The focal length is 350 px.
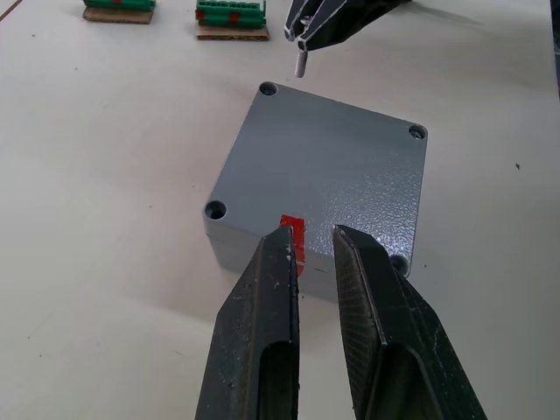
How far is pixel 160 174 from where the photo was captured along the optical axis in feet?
0.627

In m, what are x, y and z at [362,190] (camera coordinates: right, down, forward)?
(0.032, -0.008, 0.135)

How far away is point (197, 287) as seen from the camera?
16.3 cm

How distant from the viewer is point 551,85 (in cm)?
25.5

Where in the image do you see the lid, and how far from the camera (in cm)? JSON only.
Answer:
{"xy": [324, 166], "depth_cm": 13.9}

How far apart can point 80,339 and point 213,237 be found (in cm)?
8.1

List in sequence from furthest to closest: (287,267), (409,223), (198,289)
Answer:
1. (198,289)
2. (409,223)
3. (287,267)

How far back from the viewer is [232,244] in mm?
134

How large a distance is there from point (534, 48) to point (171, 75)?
0.285 m

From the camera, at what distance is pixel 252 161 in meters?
0.137

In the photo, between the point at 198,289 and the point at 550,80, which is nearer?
the point at 198,289

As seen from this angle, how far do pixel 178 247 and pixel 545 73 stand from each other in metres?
0.297

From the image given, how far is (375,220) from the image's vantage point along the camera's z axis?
5.09 inches

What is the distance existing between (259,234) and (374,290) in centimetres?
6.0

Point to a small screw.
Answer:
(299, 65)

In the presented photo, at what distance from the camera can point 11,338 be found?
0.491 feet

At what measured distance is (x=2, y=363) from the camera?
14.5cm

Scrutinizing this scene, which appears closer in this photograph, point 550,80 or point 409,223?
point 409,223

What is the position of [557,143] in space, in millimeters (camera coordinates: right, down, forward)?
(187, -45, 229)
